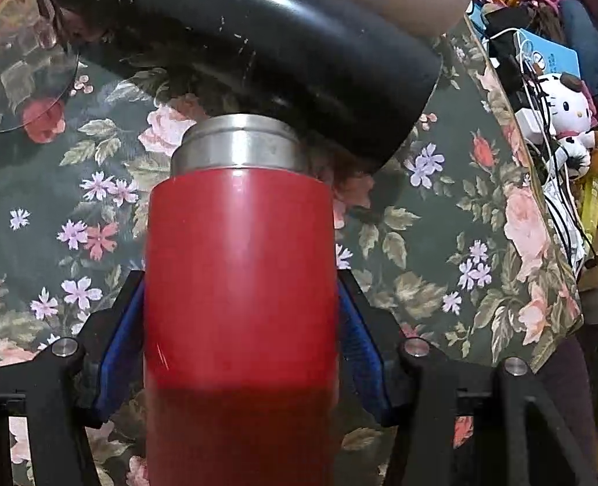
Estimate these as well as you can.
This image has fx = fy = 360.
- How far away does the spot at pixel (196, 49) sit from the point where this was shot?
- Relative to the camera, the spot at pixel (196, 49) sits at a depth of 119mm.
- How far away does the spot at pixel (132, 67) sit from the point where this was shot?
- Relative to the camera, the spot at pixel (132, 67) sits at a depth of 146mm.
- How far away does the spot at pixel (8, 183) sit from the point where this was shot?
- Relative to the camera, the spot at pixel (8, 183) sits at a depth of 121mm.
